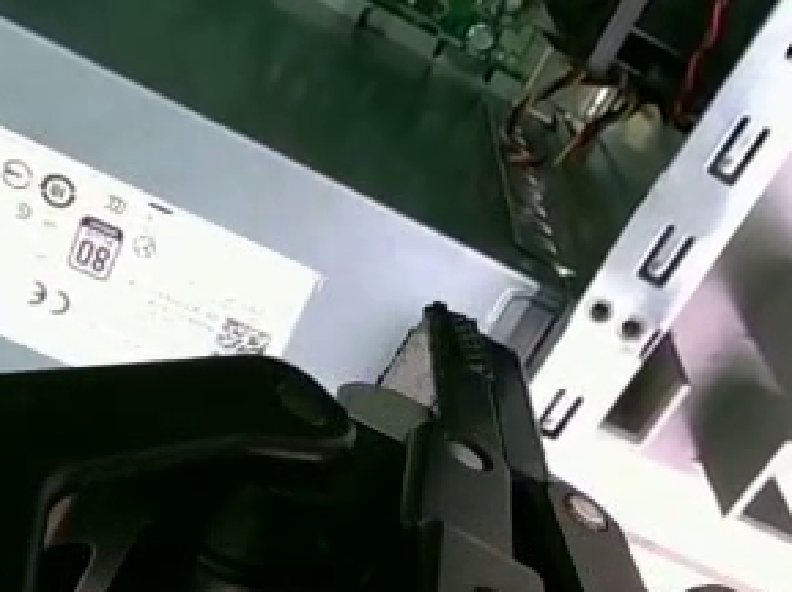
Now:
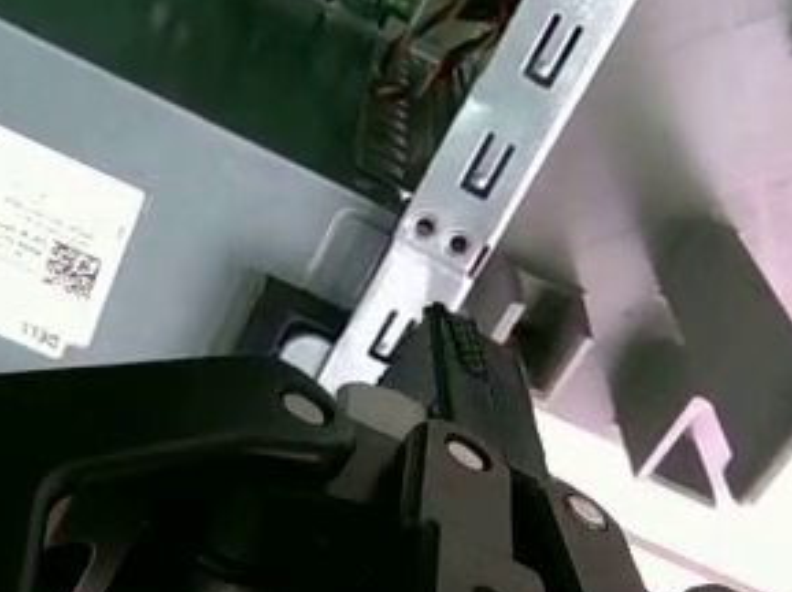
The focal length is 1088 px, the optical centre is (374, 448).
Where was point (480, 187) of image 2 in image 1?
[657, 275]
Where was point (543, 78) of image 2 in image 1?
[727, 175]
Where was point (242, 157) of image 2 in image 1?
[416, 240]
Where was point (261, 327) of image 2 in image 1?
hidden
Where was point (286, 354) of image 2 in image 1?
hidden
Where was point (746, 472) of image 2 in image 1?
out of view
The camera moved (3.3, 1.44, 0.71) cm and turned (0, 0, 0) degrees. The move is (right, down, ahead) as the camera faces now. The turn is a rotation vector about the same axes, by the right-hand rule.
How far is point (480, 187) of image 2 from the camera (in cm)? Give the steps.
In image 1: (657, 275)
Lens distortion: small
With the camera's turn undone = (657, 275) rotated by (0, 0, 0) degrees = (657, 275)
Shift in x = 657 - 480 = 177 px
Pixels from centre = 657 - 374 = 283 px
Depth = (focal length * move right - pixels from centre * move ahead) / shift = (1088 * 3.3 - 283 * 0.71) / 177 = (3590.4 - 200.93) / 177 = 3389.47 / 177 = 19.1 cm
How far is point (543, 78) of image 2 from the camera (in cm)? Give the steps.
In image 1: (727, 175)
Lens distortion: small
With the camera's turn undone = (727, 175) rotated by (0, 0, 0) degrees = (727, 175)
Shift in x = 727 - 543 = 184 px
Pixels from centre = 727 - 374 = 353 px
Depth = (focal length * move right - pixels from centre * move ahead) / shift = (1088 * 3.3 - 353 * 0.71) / 184 = (3590.4 - 250.63) / 184 = 3339.77 / 184 = 18.2 cm
